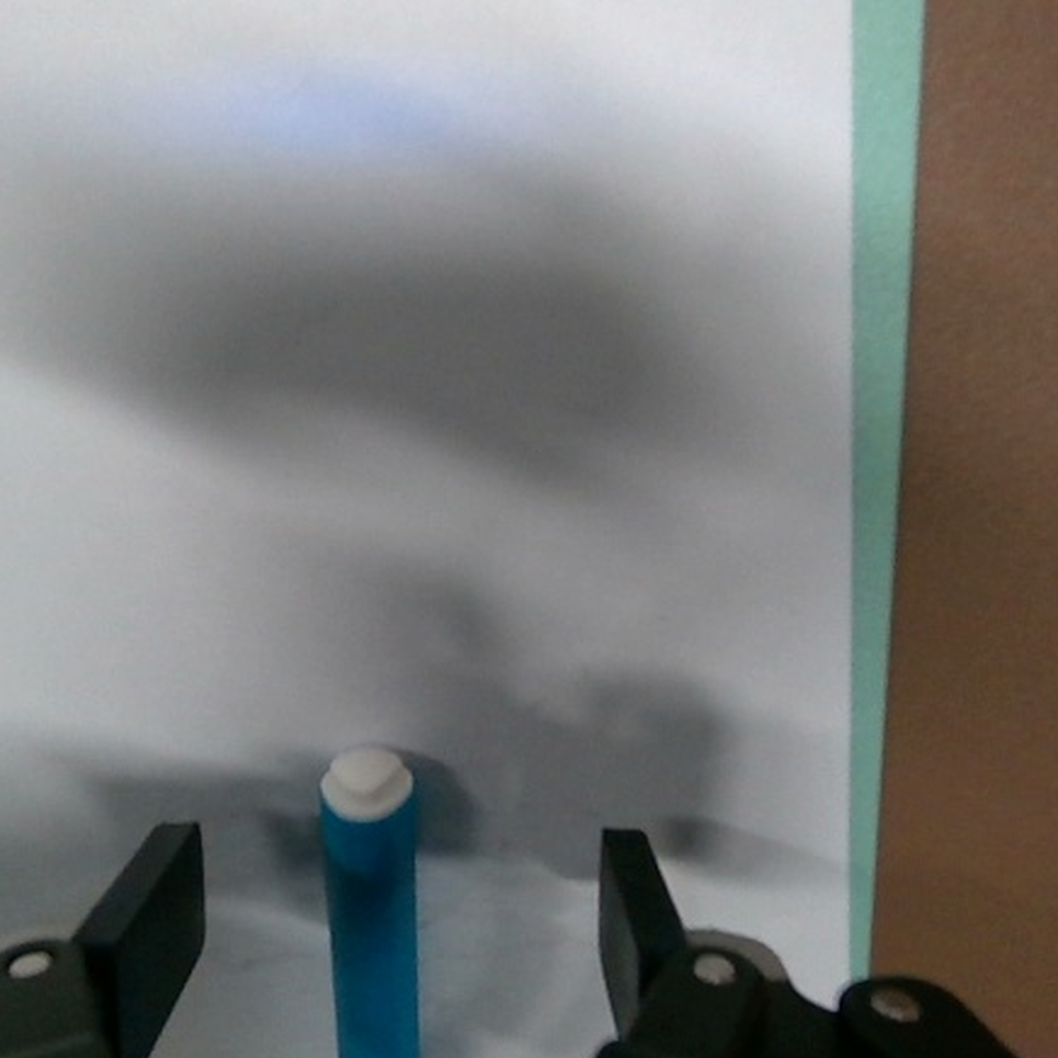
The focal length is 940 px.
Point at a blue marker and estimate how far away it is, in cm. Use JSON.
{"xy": [370, 928], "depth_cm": 15.9}
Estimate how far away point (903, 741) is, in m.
0.161
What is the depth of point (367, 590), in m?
0.151
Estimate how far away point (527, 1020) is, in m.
0.181
